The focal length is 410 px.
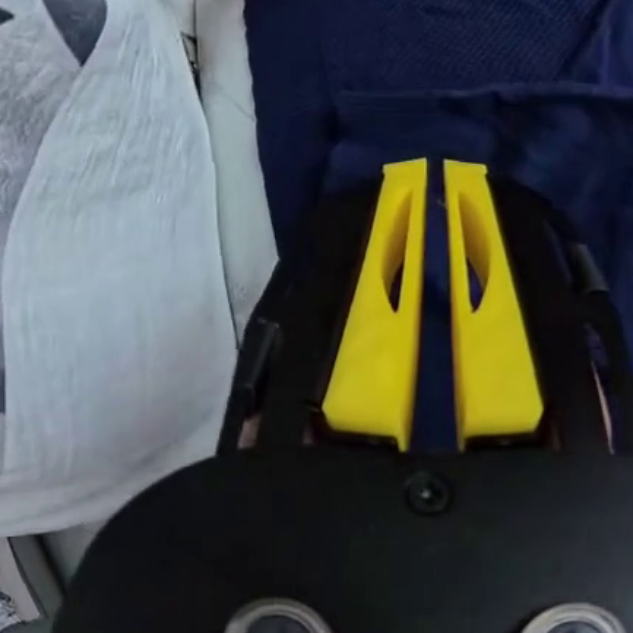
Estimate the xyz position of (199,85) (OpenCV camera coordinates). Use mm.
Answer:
(-93, -158, 264)

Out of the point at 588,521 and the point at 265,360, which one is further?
the point at 265,360

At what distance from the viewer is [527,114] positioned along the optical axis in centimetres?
16.7

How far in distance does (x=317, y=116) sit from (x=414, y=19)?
8.1 centimetres

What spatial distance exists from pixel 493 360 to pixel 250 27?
0.271m

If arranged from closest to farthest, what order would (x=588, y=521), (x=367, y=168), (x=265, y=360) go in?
1. (x=588, y=521)
2. (x=265, y=360)
3. (x=367, y=168)

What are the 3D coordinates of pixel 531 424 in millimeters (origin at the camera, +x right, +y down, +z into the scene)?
(33, 19, 61)

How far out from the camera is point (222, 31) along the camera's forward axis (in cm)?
25.1

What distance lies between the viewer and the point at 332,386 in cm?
7.3

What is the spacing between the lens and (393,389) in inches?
2.78

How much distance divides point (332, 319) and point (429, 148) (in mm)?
146

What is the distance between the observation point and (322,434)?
72 millimetres

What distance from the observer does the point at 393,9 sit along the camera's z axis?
0.189 metres

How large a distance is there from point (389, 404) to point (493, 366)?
0.019m

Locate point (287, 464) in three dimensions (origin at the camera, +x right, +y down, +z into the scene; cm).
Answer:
(-0.5, 2.1, 6.0)

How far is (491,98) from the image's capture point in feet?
0.568

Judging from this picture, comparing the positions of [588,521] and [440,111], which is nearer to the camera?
[588,521]

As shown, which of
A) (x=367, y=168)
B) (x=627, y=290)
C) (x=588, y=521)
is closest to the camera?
(x=588, y=521)

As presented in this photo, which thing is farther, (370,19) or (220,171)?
(220,171)

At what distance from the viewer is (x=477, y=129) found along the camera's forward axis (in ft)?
0.584

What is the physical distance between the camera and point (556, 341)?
2.62 inches

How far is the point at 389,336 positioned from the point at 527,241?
0.122 feet

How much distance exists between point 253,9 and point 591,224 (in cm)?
25.7
